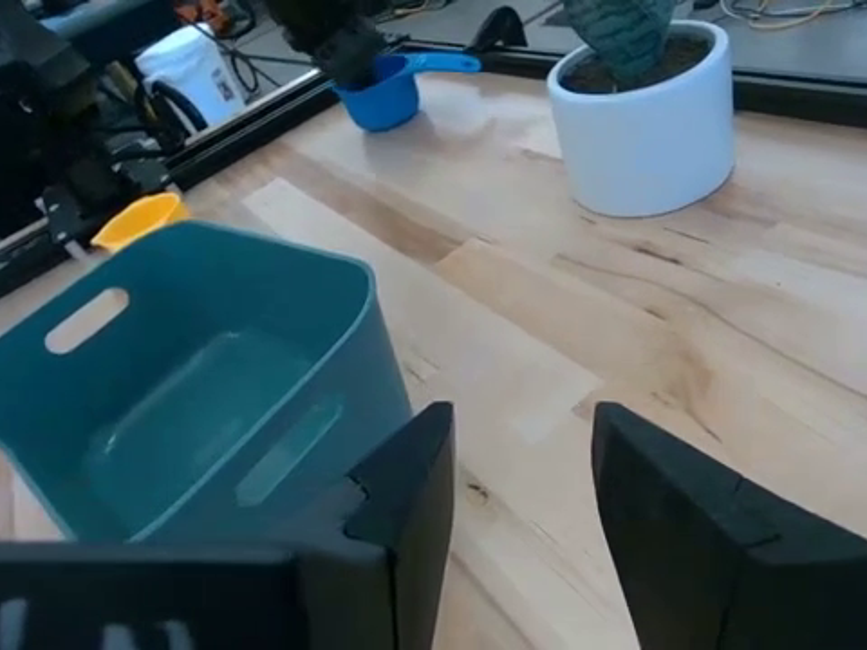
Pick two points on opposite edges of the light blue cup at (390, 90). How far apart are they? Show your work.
True size ≈ 10.7 cm
Edges: (353, 116), (444, 54)
Size in the image = √((444 − 353)² + (116 − 54)²) = 110 px
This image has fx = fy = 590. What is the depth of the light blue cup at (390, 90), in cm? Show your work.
Distance = focal length × true size ÷ size in the image = 590 × 10.7 ÷ 110 = 57.4 cm
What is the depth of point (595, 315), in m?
0.296
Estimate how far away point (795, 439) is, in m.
0.216
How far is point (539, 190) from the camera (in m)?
0.401
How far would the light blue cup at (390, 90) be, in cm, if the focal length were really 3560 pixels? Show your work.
Distance = focal length × true size ÷ size in the image = 3560 × 10.7 ÷ 110 = 346.3 cm
